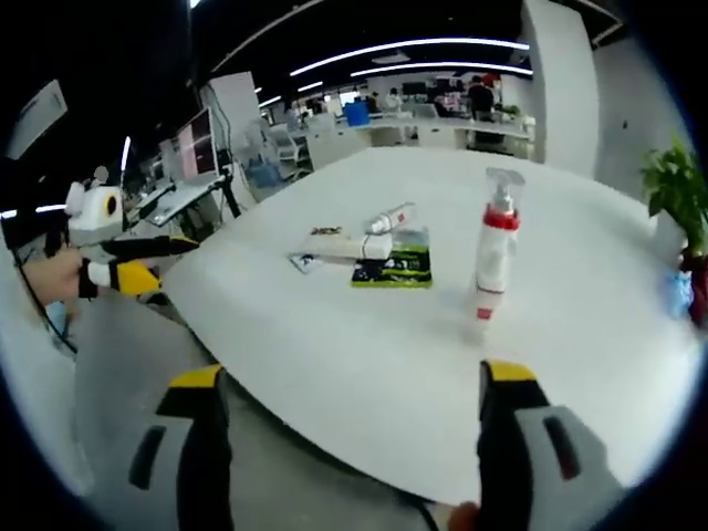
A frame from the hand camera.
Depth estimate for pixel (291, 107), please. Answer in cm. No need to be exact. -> 465 cm.
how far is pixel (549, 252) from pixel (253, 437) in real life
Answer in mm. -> 514 mm.
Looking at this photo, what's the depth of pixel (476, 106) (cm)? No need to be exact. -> 280 cm.
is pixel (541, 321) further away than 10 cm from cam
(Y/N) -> Y.
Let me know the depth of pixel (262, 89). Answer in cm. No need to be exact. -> 425 cm.
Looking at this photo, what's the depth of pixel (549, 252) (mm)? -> 299 mm.
